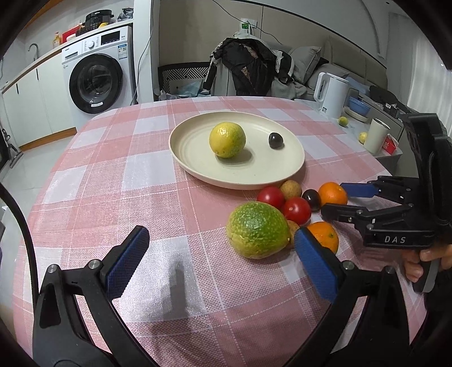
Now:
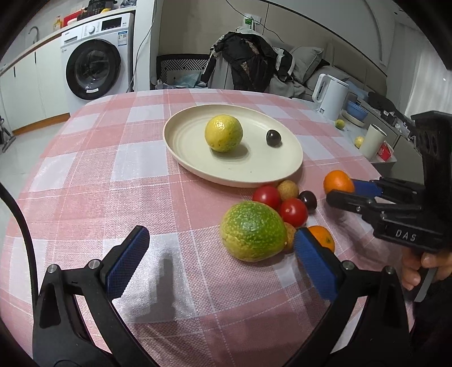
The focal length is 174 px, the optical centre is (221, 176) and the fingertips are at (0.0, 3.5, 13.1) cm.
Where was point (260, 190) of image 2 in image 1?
[264, 191]
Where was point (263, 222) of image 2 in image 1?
[266, 220]
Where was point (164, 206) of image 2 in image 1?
[173, 211]
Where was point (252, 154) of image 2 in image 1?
[256, 157]
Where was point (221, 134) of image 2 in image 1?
[225, 141]
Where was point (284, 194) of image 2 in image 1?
[286, 193]
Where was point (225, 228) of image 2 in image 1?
[230, 228]
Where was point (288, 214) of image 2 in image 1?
[291, 213]
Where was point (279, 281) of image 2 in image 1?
[286, 277]
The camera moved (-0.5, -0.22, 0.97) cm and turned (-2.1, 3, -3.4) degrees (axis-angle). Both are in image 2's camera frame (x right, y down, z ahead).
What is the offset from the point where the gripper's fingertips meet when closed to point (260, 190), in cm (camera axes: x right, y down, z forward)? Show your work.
Match in image 1: (264, 191)
Lens distortion: small
Corrected for the turn = (264, 191) rotated by (2.1, -3, 3.4) degrees = (254, 187)
Disparity in x = 254 − 260 = -6 px, too small to triangulate
Estimated depth ≈ 16.5 cm
Right of the camera = (x − centre x) × depth ÷ focal length = (260 − 221) × 16.5 ÷ 174 = 3.7 cm
Down from the camera = (y − centre y) × depth ÷ focal length = (190 − 176) × 16.5 ÷ 174 = 1.3 cm
Offset = (right, down, depth) − fingertips = (3.7, 1.3, 16.5) − (0.0, 3.5, 13.1) = (3.7, -2.2, 3.4) cm
Would the fingertips close on that exact spot? no
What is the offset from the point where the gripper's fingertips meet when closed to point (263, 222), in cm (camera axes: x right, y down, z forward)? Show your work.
Match in image 1: (266, 220)
Lens distortion: small
Corrected for the turn = (266, 220) rotated by (2.1, -3, 3.4) degrees = (254, 215)
Disparity in x = 254 − 263 = -9 px, too small to triangulate
Estimated depth ≈ 11.2 cm
Right of the camera ≈ 2.9 cm
Down from the camera ≈ 3.1 cm
Offset = (right, down, depth) − fingertips = (2.9, 3.1, 11.2) − (0.0, 3.5, 13.1) = (2.9, -0.4, -1.9) cm
Would the fingertips close on that exact spot? maybe
